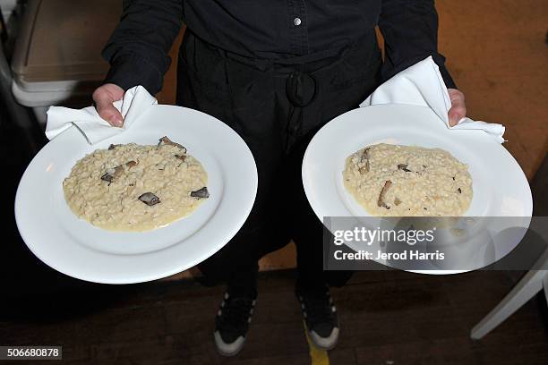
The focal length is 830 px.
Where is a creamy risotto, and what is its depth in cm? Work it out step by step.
Location: (136, 185)
Opposite edges: (64, 192), (206, 178)
Size in the image = √((206 - 64)² + (192 - 178)²) = 143 px
Physical size ≈ 19.1 cm
Depth = focal length · physical size / size in the image = 830 · 19.1 / 143 = 110.9 cm
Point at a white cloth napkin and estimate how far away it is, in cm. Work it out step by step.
Location: (426, 94)
Opposite edges: (389, 80), (503, 130)
Size in the image = √((503 - 389)² + (130 - 80)²) = 124 px
Physical size ≈ 17.7 cm
Depth = focal length · physical size / size in the image = 830 · 17.7 / 124 = 118.5 cm
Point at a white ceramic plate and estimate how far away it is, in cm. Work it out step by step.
Location: (149, 245)
Opposite edges: (21, 234), (255, 172)
Size in the image = √((255 - 21)² + (234 - 172)²) = 242 px
Physical size ≈ 31.4 cm
Depth = focal length · physical size / size in the image = 830 · 31.4 / 242 = 107.7 cm
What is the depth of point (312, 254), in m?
1.407
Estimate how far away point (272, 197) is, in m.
1.331
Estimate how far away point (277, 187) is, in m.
1.318
